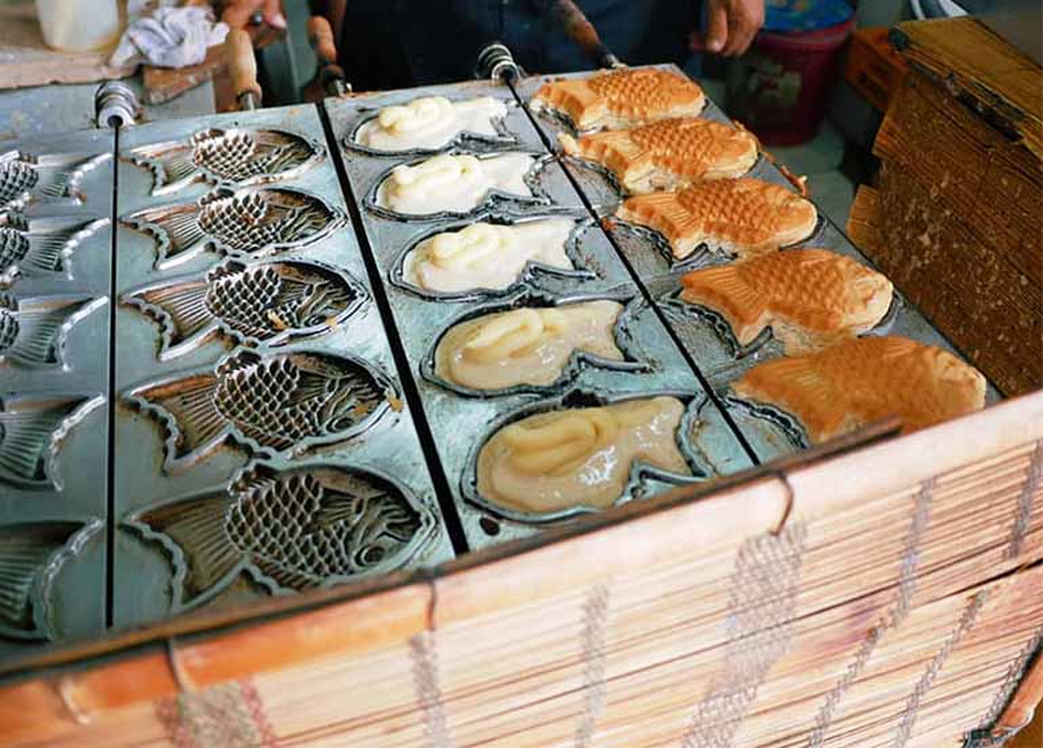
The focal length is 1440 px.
Operator: Report the point-to-point distance between the fish-shaped mold at (287, 529) and the white cloth at (169, 38).
A. 217.0 centimeters B. 73.6 centimeters C. 126.4 centimeters
Robot: B. 73.6 centimeters
Operator: Who's closer to the camera, the red plastic container or the fish-shaped mold at (287, 529)?
A. the fish-shaped mold B. the red plastic container
Robot: A. the fish-shaped mold
Operator: Need the golden brown taiyaki at (867, 386)'s length.
A. 19.0 centimeters B. 13.2 centimeters C. 27.3 centimeters D. 9.2 centimeters
Robot: B. 13.2 centimeters
Operator: Quick question, how long is the fish-shaped mold at (287, 529)?
A. 6.9 centimeters B. 15.0 centimeters
Robot: B. 15.0 centimeters
